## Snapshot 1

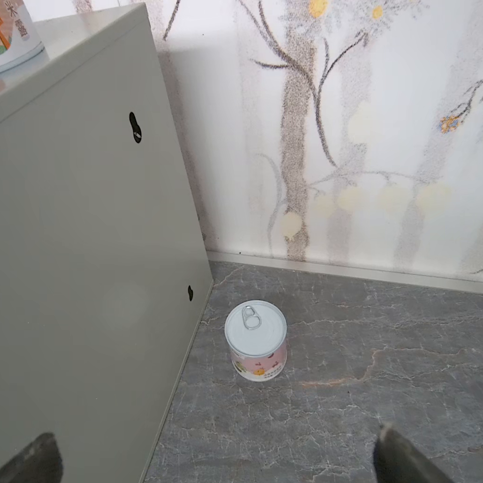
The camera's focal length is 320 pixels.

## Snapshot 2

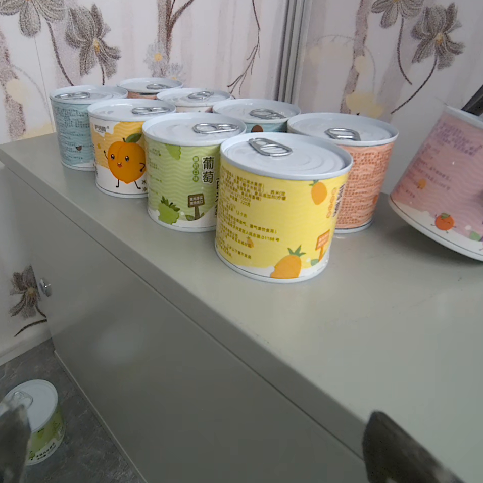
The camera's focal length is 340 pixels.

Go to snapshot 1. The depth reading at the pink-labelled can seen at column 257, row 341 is 0.378m.
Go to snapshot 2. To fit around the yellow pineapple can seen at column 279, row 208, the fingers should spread 0.067m.
